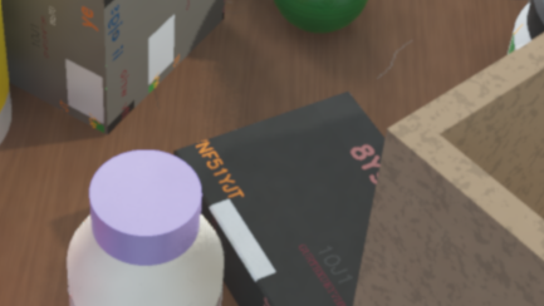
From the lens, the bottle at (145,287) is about 36 cm away.
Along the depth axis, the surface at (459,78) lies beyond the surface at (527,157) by 21 cm.
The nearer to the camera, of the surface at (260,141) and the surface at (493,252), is the surface at (493,252).
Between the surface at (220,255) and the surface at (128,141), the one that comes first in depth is the surface at (220,255).
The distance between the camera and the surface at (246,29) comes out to 54 cm.
